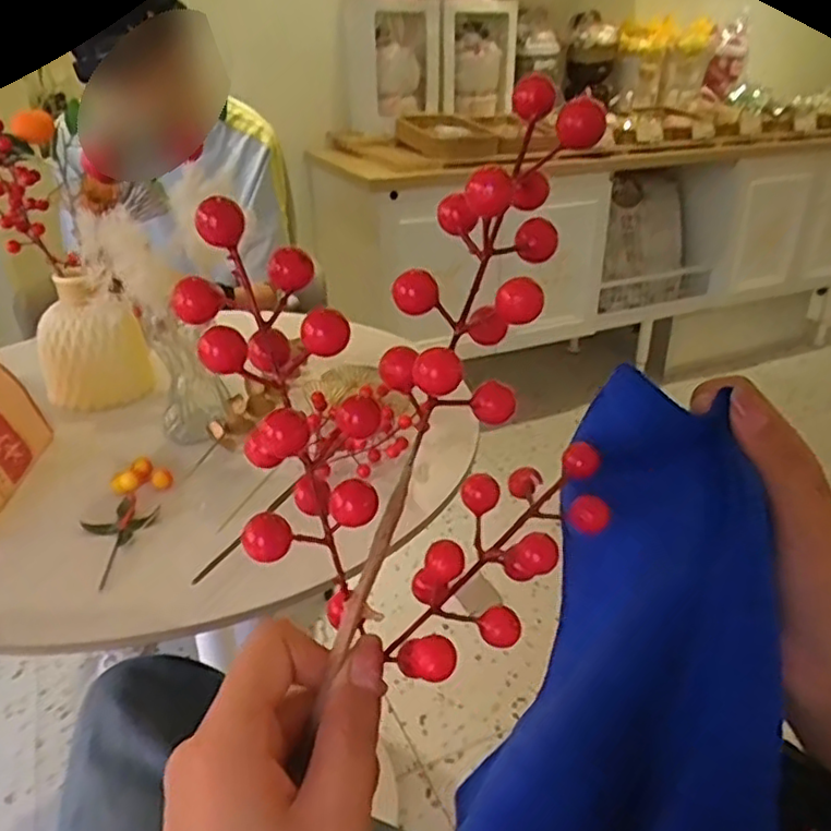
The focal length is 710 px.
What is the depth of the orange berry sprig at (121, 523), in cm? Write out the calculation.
Edges: (173, 482), (98, 587)
Physical size ≈ 11.0 cm
Apparent size = √((173 - 98)² + (587 - 482)²) = 129 px
Distance = focal length · physical size / apparent size = 710 · 11.0 / 129 = 60.5 cm
